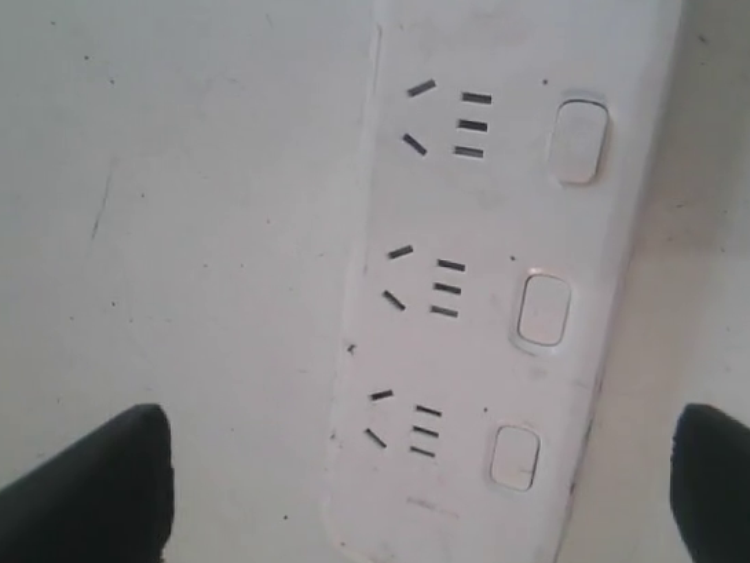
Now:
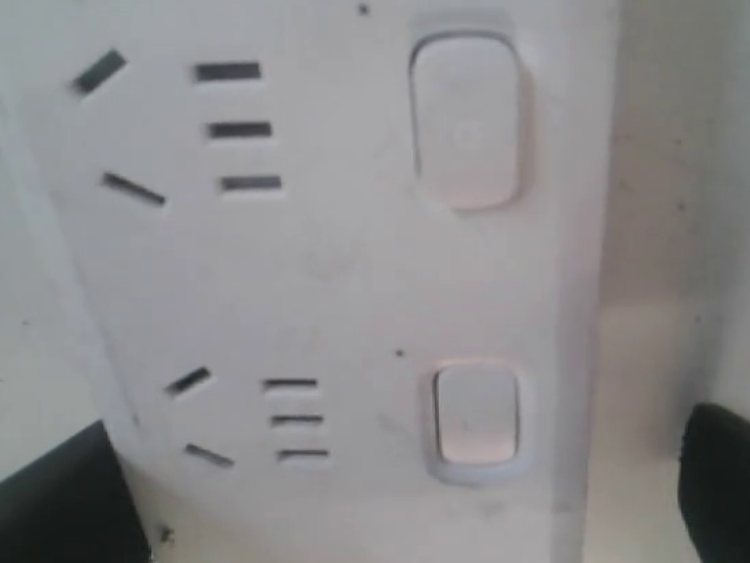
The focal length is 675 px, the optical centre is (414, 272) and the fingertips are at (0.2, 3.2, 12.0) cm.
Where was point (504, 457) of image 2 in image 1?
[553, 341]
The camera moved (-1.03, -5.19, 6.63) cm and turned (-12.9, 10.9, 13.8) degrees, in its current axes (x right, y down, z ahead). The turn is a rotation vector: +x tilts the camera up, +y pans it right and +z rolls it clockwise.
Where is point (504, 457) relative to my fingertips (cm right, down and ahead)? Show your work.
In image 1: (553, 341)
Lens distortion: small
Corrected for the turn = (553, 341) rotated by (12.9, -10.9, -13.8) degrees = (418, 170)
Parallax in y = 170 − 457 = -287 px
Pixels from centre = 170 − 272 = -102 px
Depth = (focal length × move down − pixels from centre × move ahead) / parallax = (675 × (-5.19) − (-102) × 6.63) / (-287) = (-3503.25 − (-676.26)) / (-287) = -2826.99 / (-287) = 9.9 cm
Right of the camera = (x − centre x) × depth / focal length = (504 − 414) × 9.9 / 675 = 1.3 cm
Down from the camera = (y − centre y) × depth / focal length = (457 − 272) × 9.9 / 675 = 2.7 cm
From the fingertips = (right, down, depth) − fingertips = (1.3, 2.7, 9.9) − (0.2, 3.2, 12.0) = (1.1, -0.5, -2.1) cm
Would the fingertips close on that exact spot? maybe
